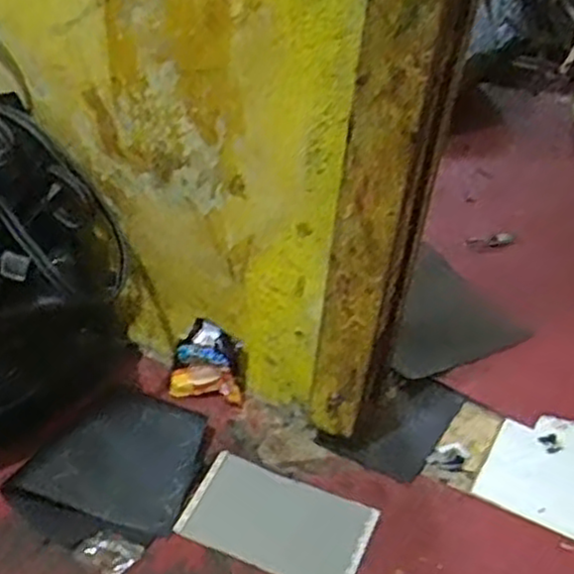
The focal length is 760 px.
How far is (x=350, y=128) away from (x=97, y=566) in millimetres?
533

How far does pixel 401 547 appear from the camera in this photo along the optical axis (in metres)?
0.877

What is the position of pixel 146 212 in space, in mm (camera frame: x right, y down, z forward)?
(-179, -94, 965)

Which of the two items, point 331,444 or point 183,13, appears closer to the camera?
point 183,13

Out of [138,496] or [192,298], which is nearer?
[138,496]

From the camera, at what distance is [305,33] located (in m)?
0.748

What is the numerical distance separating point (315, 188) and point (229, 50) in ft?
0.539

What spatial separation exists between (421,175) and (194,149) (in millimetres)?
253

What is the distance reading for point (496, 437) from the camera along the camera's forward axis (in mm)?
1039

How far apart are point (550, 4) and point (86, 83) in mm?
1895

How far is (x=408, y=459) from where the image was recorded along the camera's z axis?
1.003 m

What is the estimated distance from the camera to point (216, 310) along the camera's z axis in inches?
39.39

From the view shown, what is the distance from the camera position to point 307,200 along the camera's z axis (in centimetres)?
83.8

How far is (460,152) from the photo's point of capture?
5.844 feet

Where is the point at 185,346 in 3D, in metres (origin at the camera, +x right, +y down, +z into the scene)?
(-0.139, 0.082, 1.032)

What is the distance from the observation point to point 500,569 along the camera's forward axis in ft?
2.885

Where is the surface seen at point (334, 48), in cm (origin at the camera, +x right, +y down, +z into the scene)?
(4.3, -22.3, 74.9)

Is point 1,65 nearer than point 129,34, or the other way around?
point 129,34

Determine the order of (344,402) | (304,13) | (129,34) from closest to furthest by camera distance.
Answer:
(304,13) < (129,34) < (344,402)

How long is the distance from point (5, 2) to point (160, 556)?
663mm

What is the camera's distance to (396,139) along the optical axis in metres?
0.719

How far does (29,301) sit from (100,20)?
1.040ft

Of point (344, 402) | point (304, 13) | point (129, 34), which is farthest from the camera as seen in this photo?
point (344, 402)
